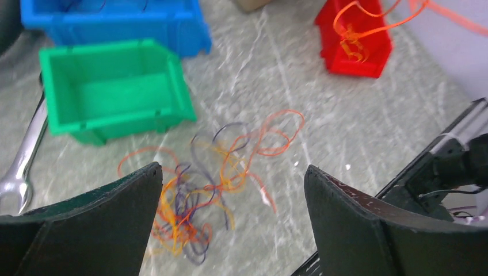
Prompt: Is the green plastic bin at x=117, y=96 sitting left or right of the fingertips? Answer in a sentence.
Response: To center on the green plastic bin, the arm must translate left.

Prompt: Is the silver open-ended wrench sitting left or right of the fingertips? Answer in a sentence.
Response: To center on the silver open-ended wrench, the arm must translate left.

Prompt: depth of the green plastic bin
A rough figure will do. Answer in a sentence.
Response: Relative to the camera, the green plastic bin sits at a depth of 16 inches.

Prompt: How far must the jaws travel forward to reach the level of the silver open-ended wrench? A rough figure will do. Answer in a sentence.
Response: The approach-axis offset between the TCP and the silver open-ended wrench is 3 inches.

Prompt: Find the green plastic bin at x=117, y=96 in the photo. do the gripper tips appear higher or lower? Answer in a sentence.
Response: The gripper tips are lower in the photo.

